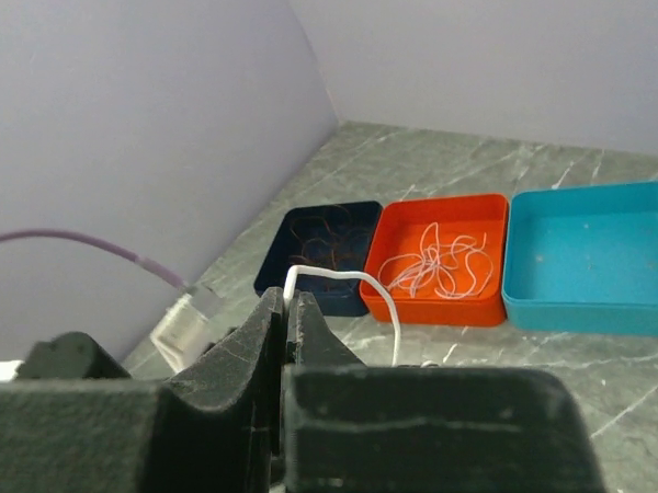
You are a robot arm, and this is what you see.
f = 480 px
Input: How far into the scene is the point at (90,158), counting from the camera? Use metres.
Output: I'd estimate 0.73 metres.
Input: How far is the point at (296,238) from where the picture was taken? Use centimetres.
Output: Roughly 85 centimetres from the viewpoint.
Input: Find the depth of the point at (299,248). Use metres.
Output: 0.85 metres, roughly.
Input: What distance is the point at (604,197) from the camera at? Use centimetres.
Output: Estimated at 63 centimetres.
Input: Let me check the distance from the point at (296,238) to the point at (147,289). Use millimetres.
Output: Roughly 291 millimetres.
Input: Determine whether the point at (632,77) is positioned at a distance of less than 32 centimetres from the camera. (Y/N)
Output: N
